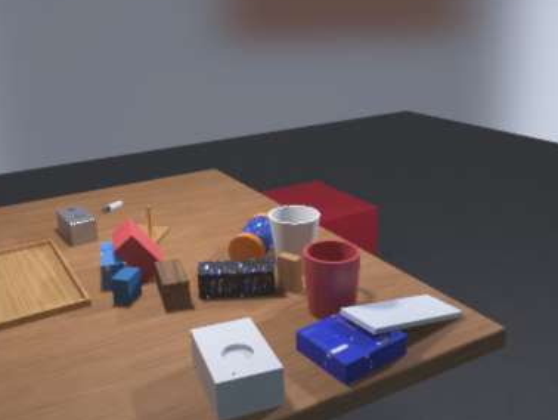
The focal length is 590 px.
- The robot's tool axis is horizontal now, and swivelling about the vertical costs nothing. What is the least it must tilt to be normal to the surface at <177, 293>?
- Approx. 0°
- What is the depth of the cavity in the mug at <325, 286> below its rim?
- Approx. 3.5 inches
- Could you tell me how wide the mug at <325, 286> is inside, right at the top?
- Approx. 2.7 inches
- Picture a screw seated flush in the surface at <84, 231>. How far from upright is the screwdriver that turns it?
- Approx. 90°
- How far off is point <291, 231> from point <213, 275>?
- Approx. 5.6 inches
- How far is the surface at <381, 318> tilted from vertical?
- Approx. 78°
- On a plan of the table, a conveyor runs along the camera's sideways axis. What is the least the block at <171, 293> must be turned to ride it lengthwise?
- Approx. 70°
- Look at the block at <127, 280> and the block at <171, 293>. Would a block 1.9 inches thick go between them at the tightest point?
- No
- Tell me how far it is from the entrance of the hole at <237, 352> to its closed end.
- Approx. 0.2 inches
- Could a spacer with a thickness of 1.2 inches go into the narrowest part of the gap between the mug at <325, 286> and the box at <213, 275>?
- Yes
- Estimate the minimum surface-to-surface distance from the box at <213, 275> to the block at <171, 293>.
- Approx. 0.6 inches
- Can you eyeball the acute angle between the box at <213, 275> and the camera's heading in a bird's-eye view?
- Approx. 85°
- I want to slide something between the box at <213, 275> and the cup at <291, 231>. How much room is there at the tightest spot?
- Approx. 1.3 inches
